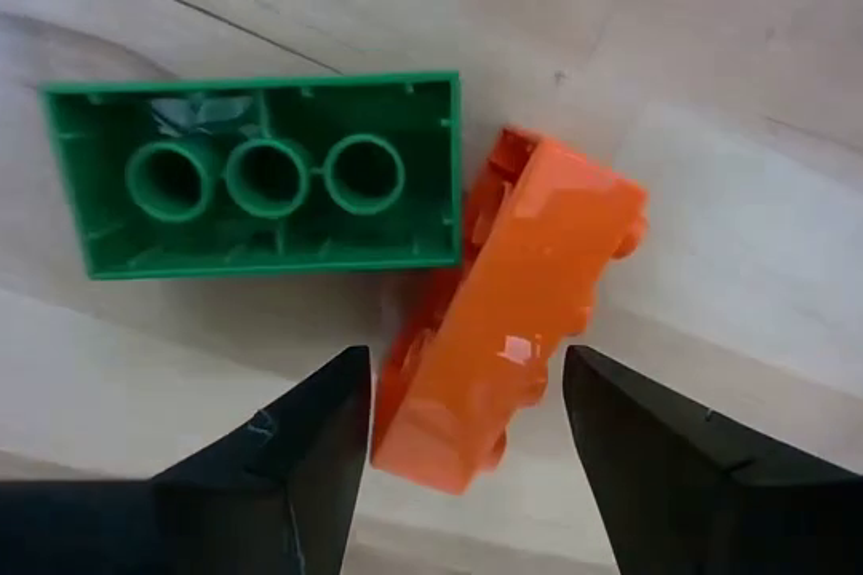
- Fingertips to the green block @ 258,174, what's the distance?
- 5.9 cm
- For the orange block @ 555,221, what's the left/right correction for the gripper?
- 1.0 cm right
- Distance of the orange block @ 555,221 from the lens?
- 8.5 cm
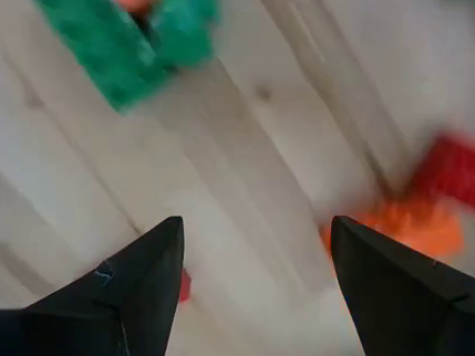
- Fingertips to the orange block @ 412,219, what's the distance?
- 10.7 cm
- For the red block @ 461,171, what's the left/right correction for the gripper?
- 10.2 cm right
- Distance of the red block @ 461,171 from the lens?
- 17.7 cm
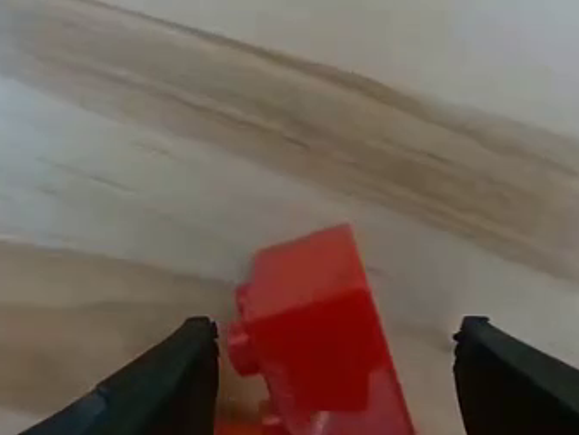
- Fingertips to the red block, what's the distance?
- 2.0 cm
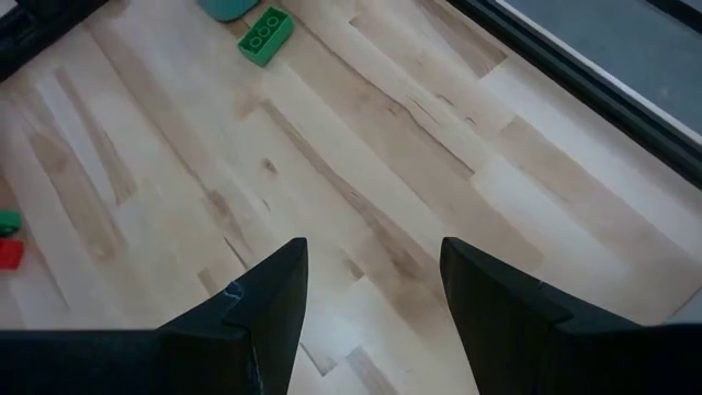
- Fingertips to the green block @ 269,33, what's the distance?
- 37.5 cm
